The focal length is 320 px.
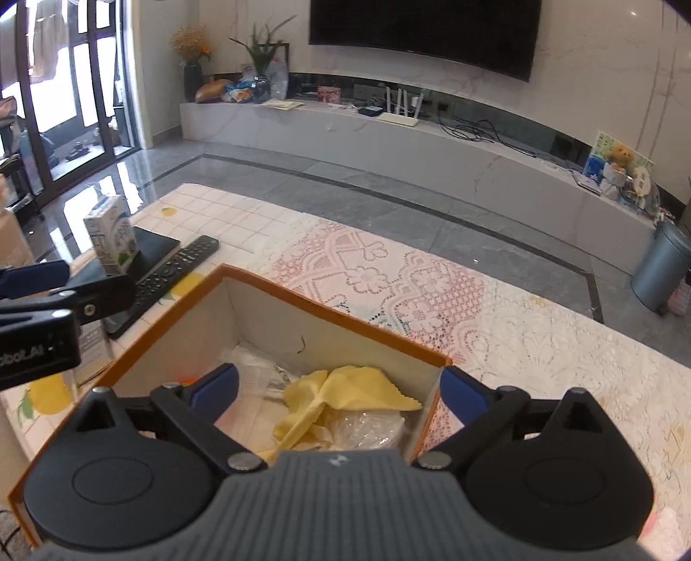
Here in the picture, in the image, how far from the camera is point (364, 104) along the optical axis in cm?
159.6

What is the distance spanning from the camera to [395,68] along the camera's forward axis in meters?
1.420

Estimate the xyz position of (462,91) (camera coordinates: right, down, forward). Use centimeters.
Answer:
(62.6, -103.6, 135.2)

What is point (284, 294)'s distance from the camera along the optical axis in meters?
0.264

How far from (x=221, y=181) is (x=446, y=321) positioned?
4.953 ft

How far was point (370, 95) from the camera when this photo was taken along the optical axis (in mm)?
1568

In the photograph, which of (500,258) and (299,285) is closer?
(299,285)

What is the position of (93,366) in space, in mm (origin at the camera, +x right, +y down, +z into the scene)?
(-292, 88, 290)

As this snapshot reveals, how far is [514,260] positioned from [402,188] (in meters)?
0.667

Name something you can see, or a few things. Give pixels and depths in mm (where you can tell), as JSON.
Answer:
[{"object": "grey bin", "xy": [661, 263]}, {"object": "yellow cloth", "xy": [341, 396], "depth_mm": 238}, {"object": "lace tablecloth", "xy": [431, 284]}, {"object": "orange-rimmed cardboard box", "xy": [322, 326], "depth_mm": 263}]

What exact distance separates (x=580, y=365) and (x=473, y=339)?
176mm

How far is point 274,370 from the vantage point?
31.8 cm

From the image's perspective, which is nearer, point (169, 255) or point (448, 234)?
point (169, 255)

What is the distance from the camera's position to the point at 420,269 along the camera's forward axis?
474 mm

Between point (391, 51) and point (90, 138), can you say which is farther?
point (90, 138)

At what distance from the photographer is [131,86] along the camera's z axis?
1639 millimetres

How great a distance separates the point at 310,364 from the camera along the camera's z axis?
0.304m

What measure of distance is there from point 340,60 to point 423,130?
70.3 centimetres
